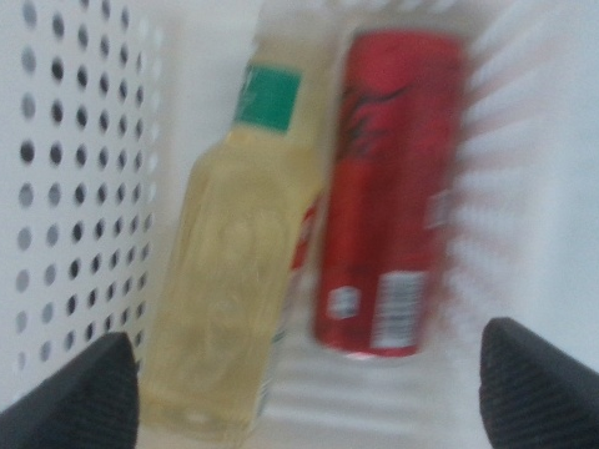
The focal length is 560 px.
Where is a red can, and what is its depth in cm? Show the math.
Position in the image: (389, 201)
Edge pixels: (369, 354), (411, 26)
Size in pixels = √((411 − 369)² + (354 − 26)²) = 331 px
Actual size ≈ 14.4 cm
Distance from the camera = focal length × actual size ÷ size in pixels = 560 × 14.4 ÷ 331 = 24.4 cm
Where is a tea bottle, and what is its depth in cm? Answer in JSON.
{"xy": [227, 287], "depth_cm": 23.4}
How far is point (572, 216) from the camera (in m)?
0.30
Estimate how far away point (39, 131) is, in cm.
20.8
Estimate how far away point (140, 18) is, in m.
0.27
